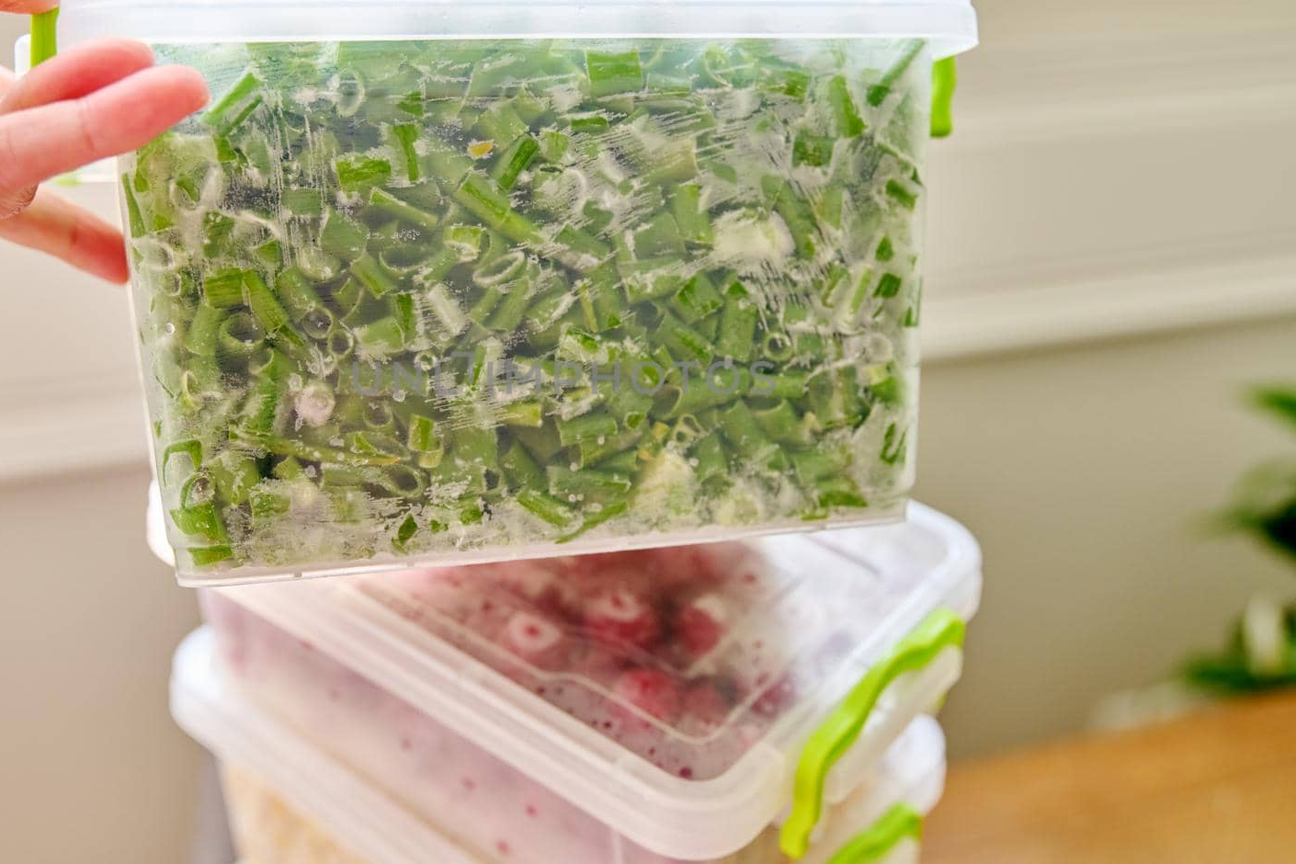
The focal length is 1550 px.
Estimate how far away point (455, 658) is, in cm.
36.4
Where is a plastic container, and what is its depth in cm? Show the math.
Pixel: (523, 248)
Edge pixels: (133, 278), (920, 219)
Size in the image = √((920 − 133)² + (278 − 219)²) = 789 px
True size ≈ 15.7 cm
Depth = focal length × true size ÷ size in the image = 1550 × 15.7 ÷ 789 = 30.8 cm
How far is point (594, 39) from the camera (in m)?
0.303
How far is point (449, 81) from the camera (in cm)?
29.7
